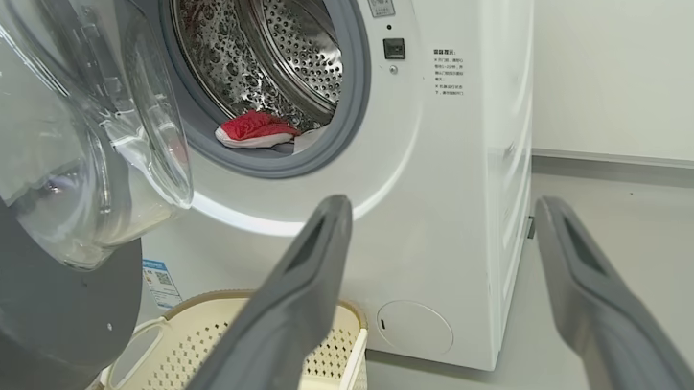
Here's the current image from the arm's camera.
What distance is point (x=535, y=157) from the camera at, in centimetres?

Roughly 111.6 cm from the viewpoint.

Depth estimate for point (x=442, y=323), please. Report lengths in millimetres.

Looks like 590 mm.

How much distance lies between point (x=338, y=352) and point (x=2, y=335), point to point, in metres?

I get 0.418 m.

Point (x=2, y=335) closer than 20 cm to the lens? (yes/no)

No.

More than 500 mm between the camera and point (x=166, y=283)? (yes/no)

Yes.

